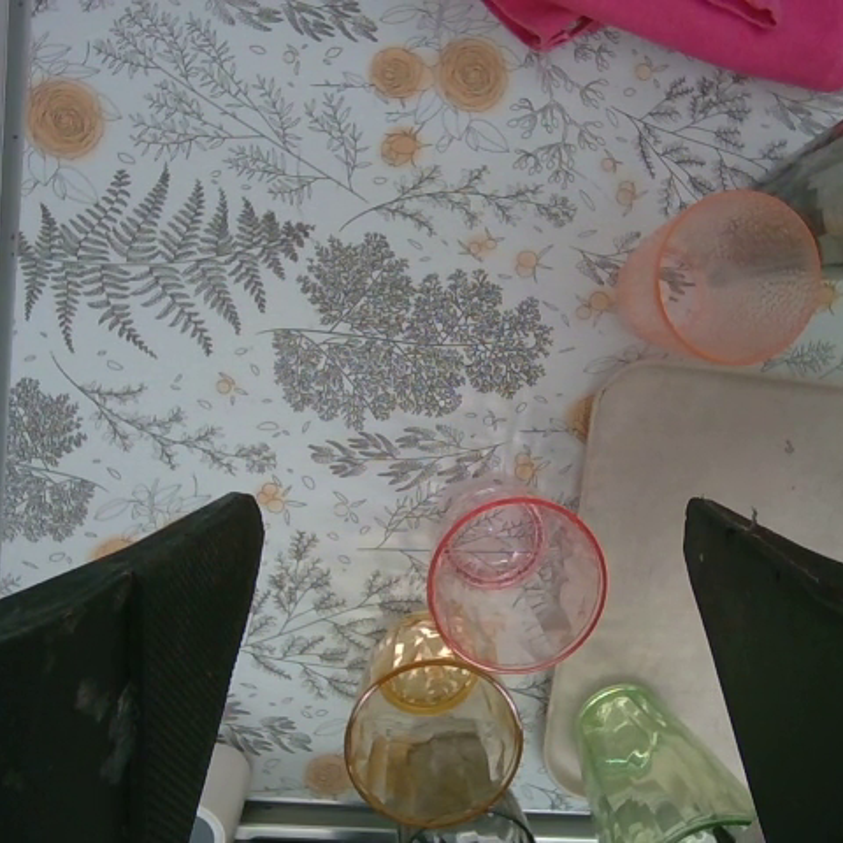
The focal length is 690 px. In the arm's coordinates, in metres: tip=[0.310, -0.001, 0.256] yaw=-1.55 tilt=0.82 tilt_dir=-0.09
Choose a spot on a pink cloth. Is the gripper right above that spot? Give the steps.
Pink cloth: pixel (828, 44)
Spot straight below the gripper: (424, 430)
Error right in the picture ≈ 0.216 m
Error up in the picture ≈ 0.208 m
Picture right, in the arm's axes = (cos(yaw), sin(yaw)) = (cos(-1.55), sin(-1.55)) = (0.021, -1.000)
Picture up, in the arm's axes = (-sin(yaw), cos(yaw)) = (1.000, 0.021)
Move = error right × picture right + error up × picture up = 0.216 × (0.021, -1.000) + 0.208 × (1.000, 0.021) = (0.213, -0.212) m
Target = tip + move = (0.310, -0.001) + (0.213, -0.212) = (0.523, -0.213) m
Distance to move = √(0.213² + (-0.212)²) = 0.301 m
Lined up (within 0.02 m)? 0.301 ≥ 0.02, so no
